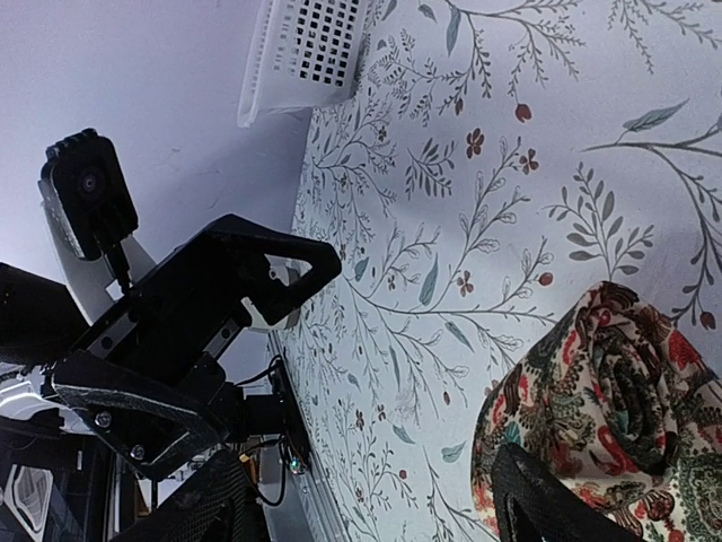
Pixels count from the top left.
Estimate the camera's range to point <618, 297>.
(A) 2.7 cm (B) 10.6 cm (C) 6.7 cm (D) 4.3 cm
B
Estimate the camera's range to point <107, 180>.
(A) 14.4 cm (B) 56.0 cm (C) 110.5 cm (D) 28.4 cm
A
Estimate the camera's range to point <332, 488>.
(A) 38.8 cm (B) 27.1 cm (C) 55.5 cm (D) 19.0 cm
A
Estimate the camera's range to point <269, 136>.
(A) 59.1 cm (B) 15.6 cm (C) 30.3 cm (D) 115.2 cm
A
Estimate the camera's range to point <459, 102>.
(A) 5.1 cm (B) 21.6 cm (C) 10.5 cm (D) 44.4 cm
B
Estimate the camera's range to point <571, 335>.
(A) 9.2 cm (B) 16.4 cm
A
